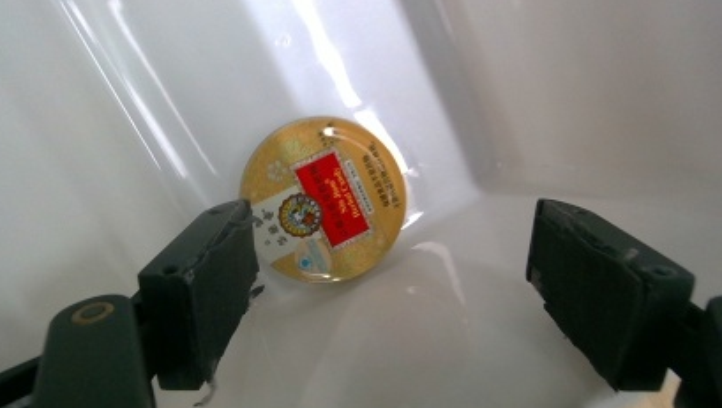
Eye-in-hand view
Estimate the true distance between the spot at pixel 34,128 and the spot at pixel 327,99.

0.123 m

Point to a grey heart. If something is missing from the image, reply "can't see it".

can't see it

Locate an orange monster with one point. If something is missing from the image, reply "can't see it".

can't see it

